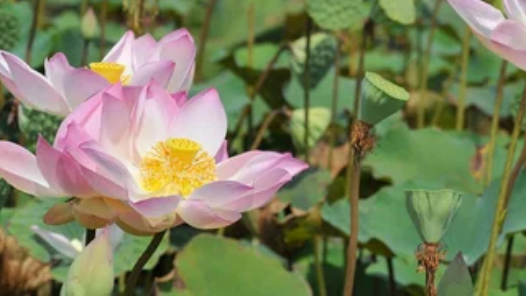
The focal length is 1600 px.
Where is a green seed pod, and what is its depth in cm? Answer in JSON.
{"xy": [433, 211], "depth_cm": 148.5}
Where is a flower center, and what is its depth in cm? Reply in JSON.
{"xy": [176, 166], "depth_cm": 144.4}
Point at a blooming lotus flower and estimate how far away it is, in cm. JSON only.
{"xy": [147, 161], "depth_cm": 145.8}
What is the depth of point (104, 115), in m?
1.41
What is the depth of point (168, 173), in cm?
144.6
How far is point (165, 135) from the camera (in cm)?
147.1
